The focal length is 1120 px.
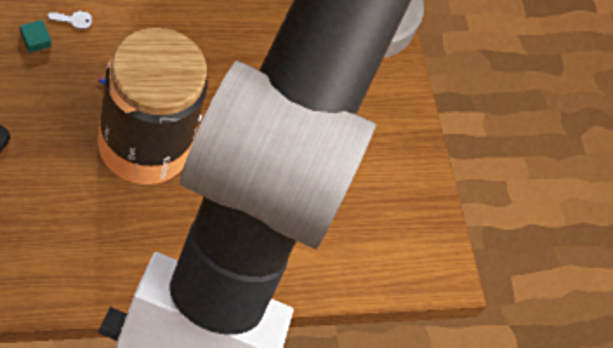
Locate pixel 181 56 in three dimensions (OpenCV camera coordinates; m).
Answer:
(-0.104, -0.098, 0.929)

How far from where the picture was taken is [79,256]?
3.187 ft

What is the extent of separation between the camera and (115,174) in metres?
1.017

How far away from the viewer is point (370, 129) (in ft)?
2.096

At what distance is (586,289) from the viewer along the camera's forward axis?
212.1cm

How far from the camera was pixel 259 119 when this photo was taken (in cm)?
62.0

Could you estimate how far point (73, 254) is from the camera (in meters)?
0.971

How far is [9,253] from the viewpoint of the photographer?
958 mm

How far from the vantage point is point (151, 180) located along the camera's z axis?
100.7cm

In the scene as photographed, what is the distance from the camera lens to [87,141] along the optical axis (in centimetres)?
102.6

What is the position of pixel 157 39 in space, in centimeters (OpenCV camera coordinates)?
(-12.5, -11.3, 93.2)
